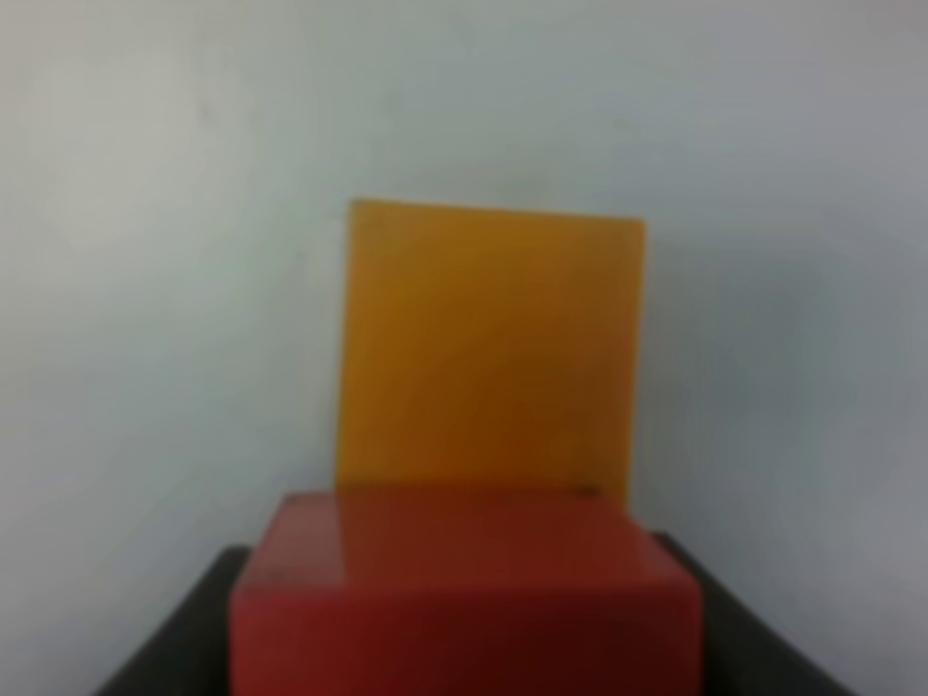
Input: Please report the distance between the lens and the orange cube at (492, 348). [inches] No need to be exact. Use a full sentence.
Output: The orange cube at (492, 348) has a depth from the camera of 5 inches.
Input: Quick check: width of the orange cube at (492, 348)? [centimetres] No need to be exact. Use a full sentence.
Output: The orange cube at (492, 348) has a width of 4 centimetres.
